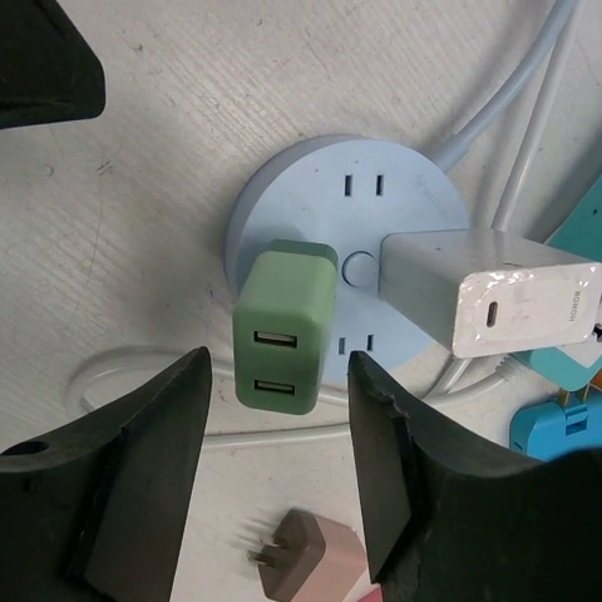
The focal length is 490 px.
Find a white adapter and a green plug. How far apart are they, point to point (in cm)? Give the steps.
White adapter: pixel (487, 291), depth ≈ 14.8 cm
Green plug: pixel (286, 304), depth ≈ 13.6 cm
Offset across the image ≈ 6.0 cm
Depth offset = 14.8 - 13.6 = 1.2 cm
Distance = √(offset across the image² + depth offset²) = √(6.0² + 1.2²) = 6.1 cm
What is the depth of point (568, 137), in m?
0.233
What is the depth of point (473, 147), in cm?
22.3
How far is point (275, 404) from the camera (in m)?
0.152
